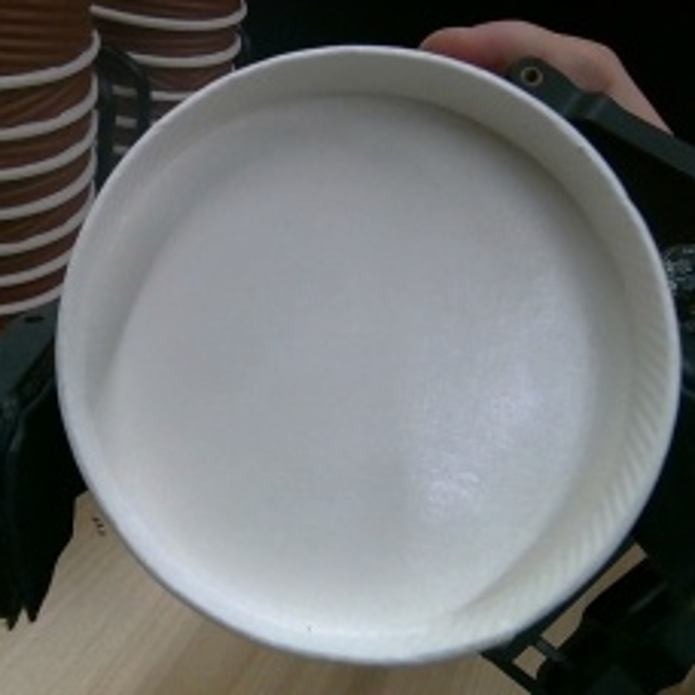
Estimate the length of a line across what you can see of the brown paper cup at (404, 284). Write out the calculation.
Physical span ≈ 7.1 cm
Opposite edges: (232, 629), (505, 83)
Apparent span = sqrt((505 - 232)^2 + (629 - 83)^2) = 610 px
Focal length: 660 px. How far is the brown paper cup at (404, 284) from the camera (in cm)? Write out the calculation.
Distance from the camera = focal length * physical span / apparent span = 660 * 7.1 / 610 = 7.7 cm
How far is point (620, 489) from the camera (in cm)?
7.4
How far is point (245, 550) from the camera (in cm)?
8.0
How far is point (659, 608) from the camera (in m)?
0.13
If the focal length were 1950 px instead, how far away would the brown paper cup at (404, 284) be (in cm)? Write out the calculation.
Distance from the camera = focal length * physical span / apparent span = 1950 * 7.1 / 610 = 22.7 cm
